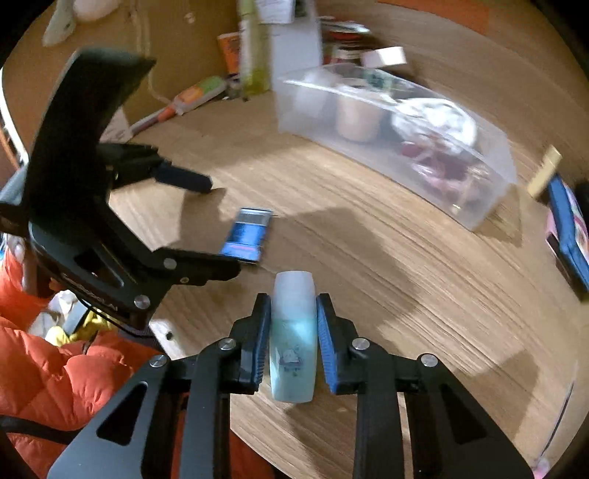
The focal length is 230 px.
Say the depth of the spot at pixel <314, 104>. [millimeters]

201 millimeters from the camera.

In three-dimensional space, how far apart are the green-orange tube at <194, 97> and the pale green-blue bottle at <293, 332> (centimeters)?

Best guess: 43.0 centimeters.

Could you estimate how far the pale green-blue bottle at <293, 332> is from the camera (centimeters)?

10.4 centimeters, roughly.

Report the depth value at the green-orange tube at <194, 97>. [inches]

The camera is 13.0 inches from the green-orange tube at <194, 97>.

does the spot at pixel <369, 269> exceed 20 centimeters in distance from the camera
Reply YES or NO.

NO

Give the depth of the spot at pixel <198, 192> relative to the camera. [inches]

About 7.7 inches.

